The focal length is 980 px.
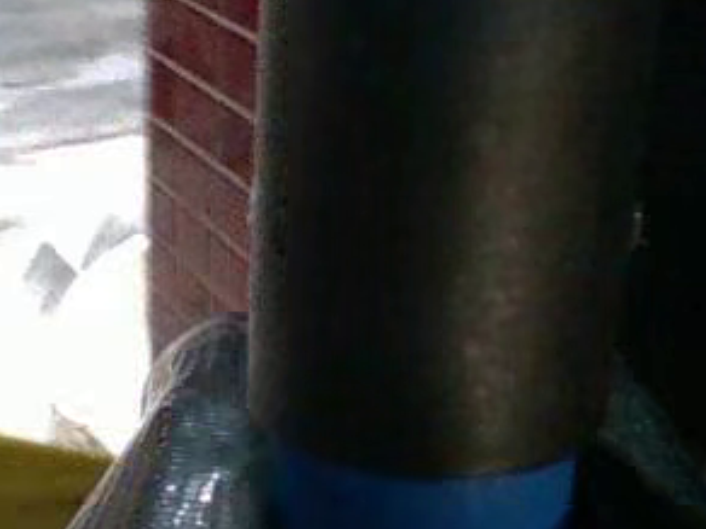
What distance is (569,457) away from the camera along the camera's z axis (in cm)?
6.3

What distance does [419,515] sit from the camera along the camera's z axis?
6.0cm

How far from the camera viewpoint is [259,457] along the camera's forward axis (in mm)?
68

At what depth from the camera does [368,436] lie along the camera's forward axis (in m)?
0.059

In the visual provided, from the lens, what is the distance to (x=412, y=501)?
6.0 cm

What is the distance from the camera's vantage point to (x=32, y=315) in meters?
1.370

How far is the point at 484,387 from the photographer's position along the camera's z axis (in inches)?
2.31

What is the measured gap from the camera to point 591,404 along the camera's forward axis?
0.209ft

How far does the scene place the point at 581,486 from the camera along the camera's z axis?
0.068 meters

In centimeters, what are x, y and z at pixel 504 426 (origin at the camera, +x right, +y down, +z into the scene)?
(0.9, 1.0, 6.0)

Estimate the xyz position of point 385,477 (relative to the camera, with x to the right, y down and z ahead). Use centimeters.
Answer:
(0.2, 1.3, 6.0)
